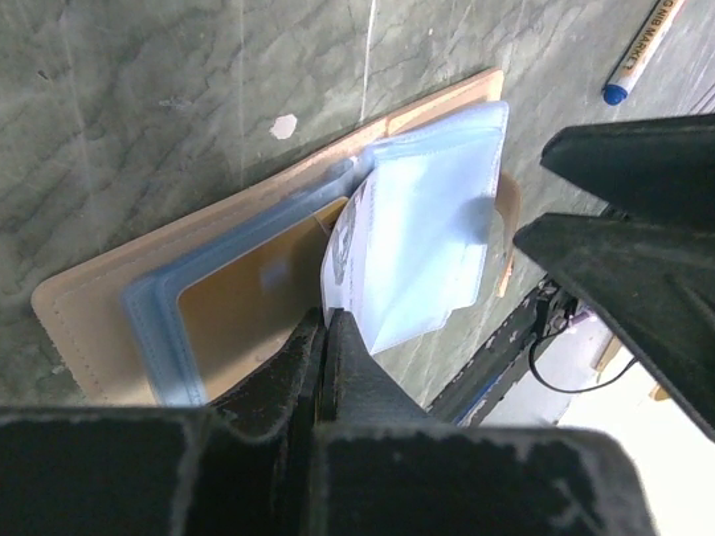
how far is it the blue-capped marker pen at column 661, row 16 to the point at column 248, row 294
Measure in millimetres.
253
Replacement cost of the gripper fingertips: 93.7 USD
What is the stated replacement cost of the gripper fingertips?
93.7 USD
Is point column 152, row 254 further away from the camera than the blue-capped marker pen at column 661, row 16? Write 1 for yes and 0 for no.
0
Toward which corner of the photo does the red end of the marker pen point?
The end is blue, not red; it points toward the lower left.
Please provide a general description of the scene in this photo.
A dark gripper is positioned over an open, wallet-like item with a tan outer layer and pale inner sections, and its fingertips meet at a raised flap. The item lies on a grey-green, marbled surface with scratches and a small pale patch. A marker pen lies near the upper right corner, and a dark cable is visible at the lower right.
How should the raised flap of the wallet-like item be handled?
It should be held gently by its edge and moved slowly so that the stitching is not strained.
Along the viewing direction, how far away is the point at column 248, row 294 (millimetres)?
139
